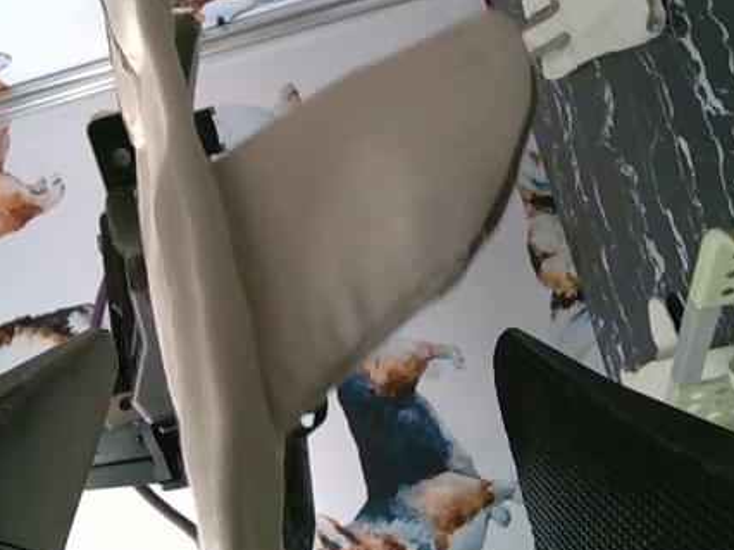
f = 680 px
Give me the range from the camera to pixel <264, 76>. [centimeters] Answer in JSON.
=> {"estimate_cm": 93.1}
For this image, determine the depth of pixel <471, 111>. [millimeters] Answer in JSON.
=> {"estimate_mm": 118}
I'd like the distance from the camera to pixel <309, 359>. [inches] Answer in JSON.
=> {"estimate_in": 4.9}
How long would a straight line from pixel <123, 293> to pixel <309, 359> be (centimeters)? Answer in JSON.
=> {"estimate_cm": 15.8}
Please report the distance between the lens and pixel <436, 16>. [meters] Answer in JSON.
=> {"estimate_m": 0.936}
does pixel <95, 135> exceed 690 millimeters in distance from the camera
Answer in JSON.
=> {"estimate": false}
